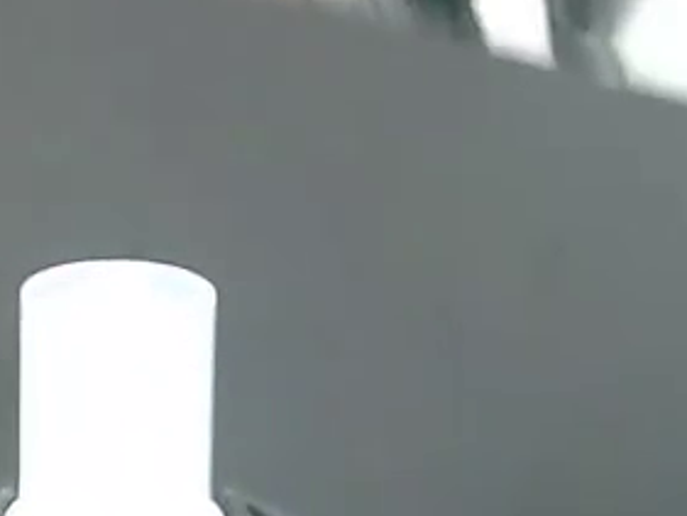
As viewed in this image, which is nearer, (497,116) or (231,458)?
(231,458)

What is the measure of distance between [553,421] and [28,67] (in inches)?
9.33

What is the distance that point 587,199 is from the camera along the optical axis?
45.5 cm

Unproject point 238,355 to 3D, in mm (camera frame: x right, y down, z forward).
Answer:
(-37, 34, 389)

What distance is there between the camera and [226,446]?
373 millimetres

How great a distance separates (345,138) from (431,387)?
0.10 m

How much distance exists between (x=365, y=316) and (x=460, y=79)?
0.12 m

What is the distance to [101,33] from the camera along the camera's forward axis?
0.44m

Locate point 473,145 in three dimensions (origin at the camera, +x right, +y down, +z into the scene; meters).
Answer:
(0.050, -0.044, 0.454)

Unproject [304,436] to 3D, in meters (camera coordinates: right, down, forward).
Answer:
(-0.013, 0.062, 0.382)

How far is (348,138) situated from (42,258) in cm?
13.0

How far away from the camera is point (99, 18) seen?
441 millimetres

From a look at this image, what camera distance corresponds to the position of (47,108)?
41.7 cm

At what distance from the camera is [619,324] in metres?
0.43

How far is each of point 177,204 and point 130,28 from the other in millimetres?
81

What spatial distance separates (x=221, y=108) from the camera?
0.43 m

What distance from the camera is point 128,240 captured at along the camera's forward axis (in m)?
0.40

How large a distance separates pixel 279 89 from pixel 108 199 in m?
0.09

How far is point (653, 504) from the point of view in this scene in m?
0.40
